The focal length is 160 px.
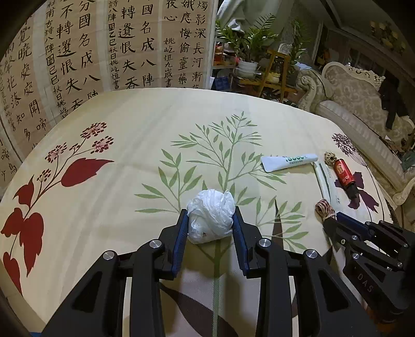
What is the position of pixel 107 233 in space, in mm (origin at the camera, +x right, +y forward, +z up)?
(-94, 118, -55)

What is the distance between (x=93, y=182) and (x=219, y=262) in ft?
0.535

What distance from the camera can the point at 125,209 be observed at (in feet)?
0.451

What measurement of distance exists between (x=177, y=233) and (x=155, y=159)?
12.0 cm

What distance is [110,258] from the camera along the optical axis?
2.39 inches

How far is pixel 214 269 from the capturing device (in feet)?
0.368

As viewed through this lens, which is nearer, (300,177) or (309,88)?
(300,177)

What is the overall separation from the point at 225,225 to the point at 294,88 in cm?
141.5

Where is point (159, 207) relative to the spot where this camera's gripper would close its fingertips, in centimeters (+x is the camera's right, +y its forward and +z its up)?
(-4.7, 1.4, 0.3)

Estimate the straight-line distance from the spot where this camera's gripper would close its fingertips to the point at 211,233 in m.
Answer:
0.022

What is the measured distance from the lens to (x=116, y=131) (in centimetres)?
22.3

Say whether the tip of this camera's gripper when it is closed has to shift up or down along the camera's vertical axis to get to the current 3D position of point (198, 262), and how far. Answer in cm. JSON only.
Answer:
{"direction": "down", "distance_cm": 3.7}

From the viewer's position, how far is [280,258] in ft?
0.209

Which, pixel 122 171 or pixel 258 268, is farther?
pixel 122 171

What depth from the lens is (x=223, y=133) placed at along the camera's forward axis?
23.8cm

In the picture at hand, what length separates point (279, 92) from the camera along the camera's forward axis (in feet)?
3.659

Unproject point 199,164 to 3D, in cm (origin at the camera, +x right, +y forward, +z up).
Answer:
(-1.2, 18.8, 1.1)

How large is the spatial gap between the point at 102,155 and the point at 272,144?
254mm

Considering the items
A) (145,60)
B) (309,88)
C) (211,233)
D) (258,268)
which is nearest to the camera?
(258,268)

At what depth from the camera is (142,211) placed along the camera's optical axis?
0.139 m

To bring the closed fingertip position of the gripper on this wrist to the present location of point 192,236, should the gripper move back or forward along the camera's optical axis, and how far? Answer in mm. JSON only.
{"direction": "back", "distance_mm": 20}

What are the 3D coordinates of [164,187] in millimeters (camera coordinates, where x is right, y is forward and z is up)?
(-47, 160, -14)

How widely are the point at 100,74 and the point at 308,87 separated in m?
1.681

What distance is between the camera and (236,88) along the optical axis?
1338 millimetres

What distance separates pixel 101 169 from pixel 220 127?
0.189 meters

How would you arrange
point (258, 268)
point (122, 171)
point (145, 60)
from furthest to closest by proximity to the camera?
point (145, 60) → point (122, 171) → point (258, 268)
